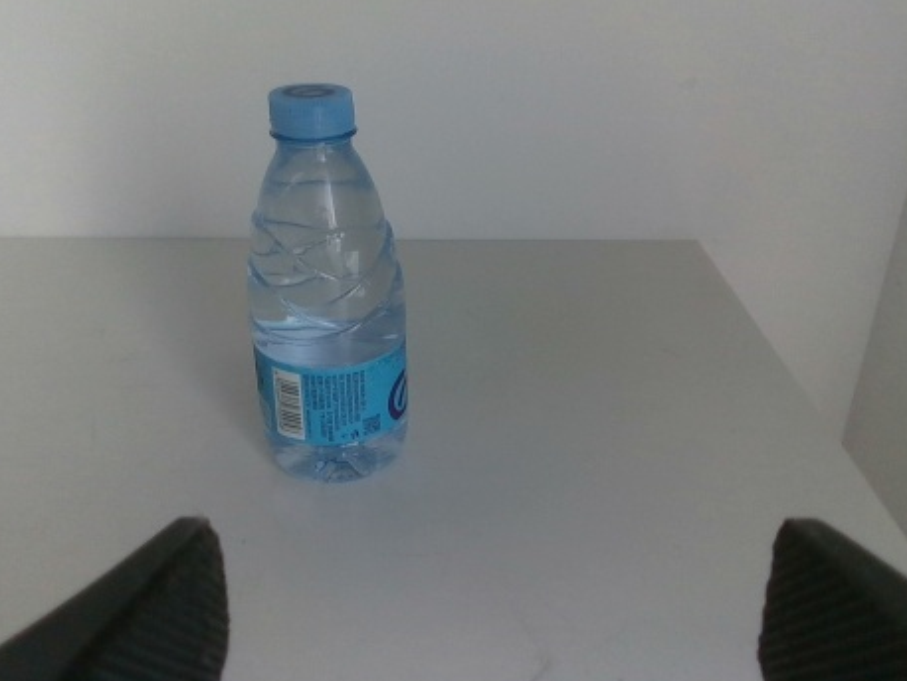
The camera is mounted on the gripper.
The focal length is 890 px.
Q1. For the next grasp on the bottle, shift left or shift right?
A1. The bottle is positioned to the gripper's left.

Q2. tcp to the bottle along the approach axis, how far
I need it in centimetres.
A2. Ignoring sideways offset, the bottle is ahead of the fingertips along the tool axis by 23.9 cm.

